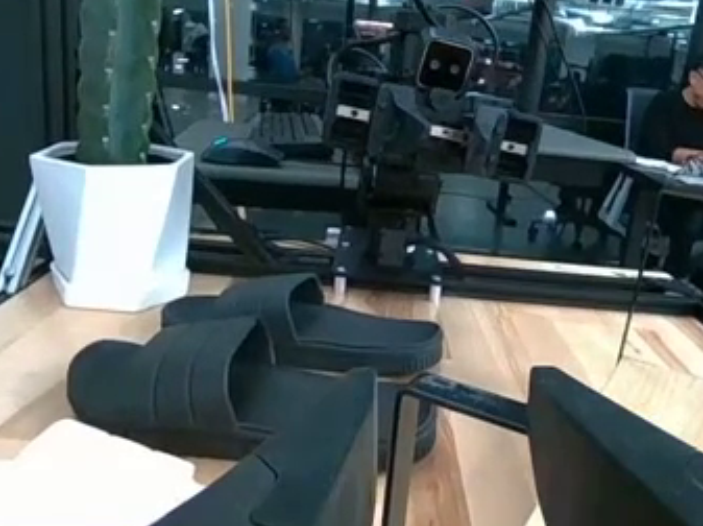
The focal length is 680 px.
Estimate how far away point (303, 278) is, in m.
0.582
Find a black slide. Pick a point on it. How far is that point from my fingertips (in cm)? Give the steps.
Where the fingertips would meet: pixel (465, 397), depth ≈ 10.9 cm
Black slide: pixel (332, 339), depth ≈ 56.1 cm
Forward = object depth − fingertip depth = 56.1 − 10.9 = 45.2 cm
Right of the fingertips ≈ -6.6 cm
Down from the fingertips ≈ 2.9 cm
Distance = √(forward² + right² + down²) = √(45.2² + (-6.6)² + 2.9²) = 45.8 cm
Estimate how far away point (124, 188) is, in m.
0.591
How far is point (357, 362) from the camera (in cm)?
55.7
